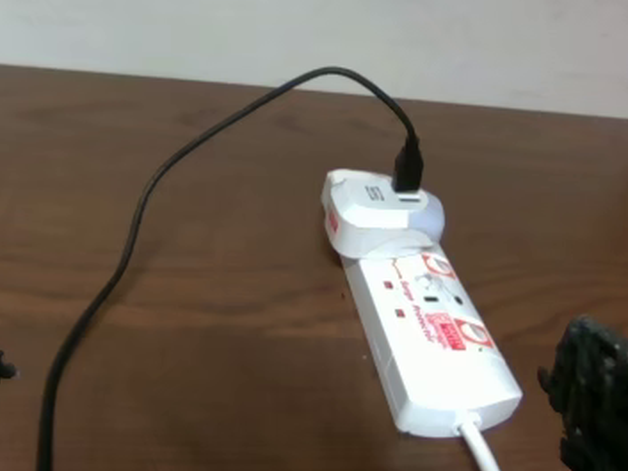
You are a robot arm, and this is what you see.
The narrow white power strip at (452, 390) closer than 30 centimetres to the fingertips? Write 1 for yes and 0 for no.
1
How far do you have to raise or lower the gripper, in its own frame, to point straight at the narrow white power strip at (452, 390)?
down 13.9 centimetres
